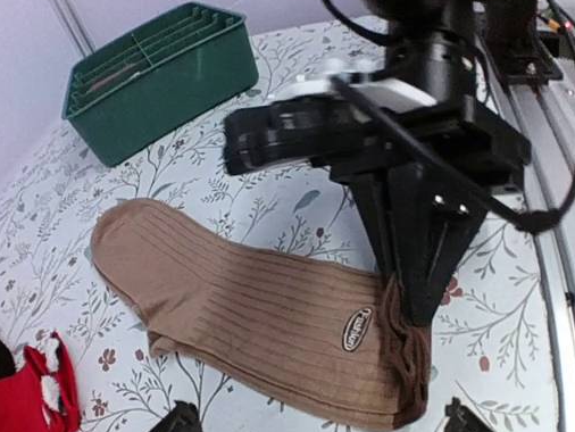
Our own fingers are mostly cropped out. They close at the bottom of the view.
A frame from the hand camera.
For pointing straight at the red sock near <21, 417>, is the needed shift up or down in the camera frame? Reply in plain English. Answer: Move down in the image.
hand lined up w/ the small oval label near <357, 326> to within 2cm? Answer: no
Lateral offset, tool tip to the red sock near <21, 417>? Reply in plain English. Answer: From here, 21cm left.
How far ahead of the fingertips is the small oval label near <357, 326>, measured along the gripper's pointing direction? Reply in plain English. Answer: Roughly 10cm ahead of the tips.
